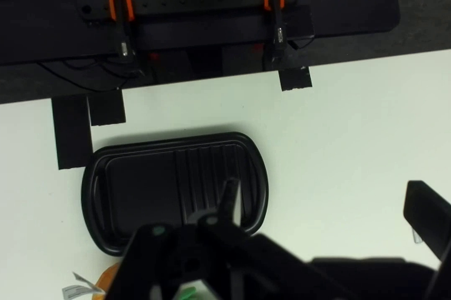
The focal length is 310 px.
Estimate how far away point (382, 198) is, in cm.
49.9
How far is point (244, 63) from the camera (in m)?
0.49
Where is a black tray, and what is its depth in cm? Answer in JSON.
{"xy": [154, 181], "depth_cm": 45.8}
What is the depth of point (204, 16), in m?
0.43
